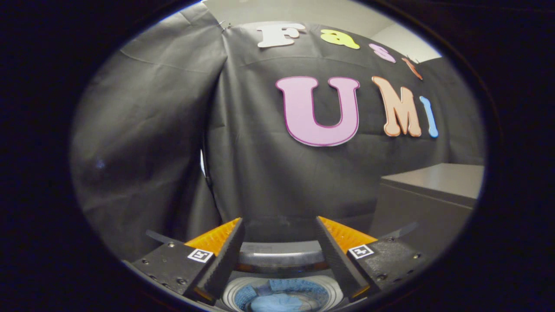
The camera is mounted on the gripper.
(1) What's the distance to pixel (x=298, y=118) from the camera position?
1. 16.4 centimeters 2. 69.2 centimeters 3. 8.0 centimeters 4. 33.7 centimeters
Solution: 4.
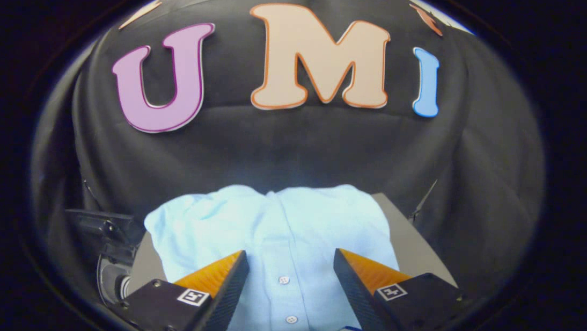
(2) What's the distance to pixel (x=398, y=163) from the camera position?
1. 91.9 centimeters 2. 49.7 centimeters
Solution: 2.
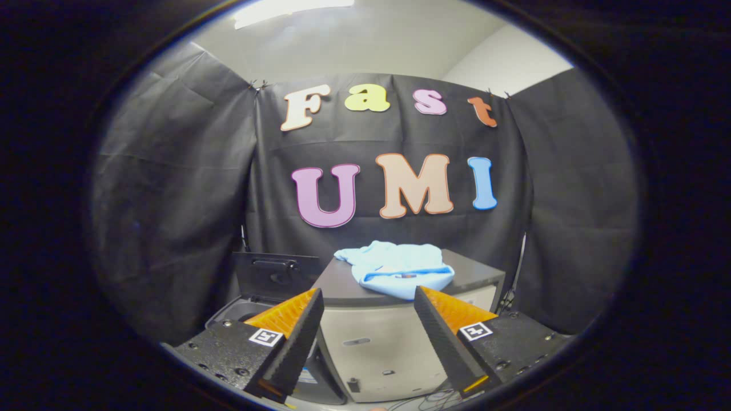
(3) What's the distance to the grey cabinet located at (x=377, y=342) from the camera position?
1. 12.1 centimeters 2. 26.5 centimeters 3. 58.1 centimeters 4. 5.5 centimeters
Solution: 2.
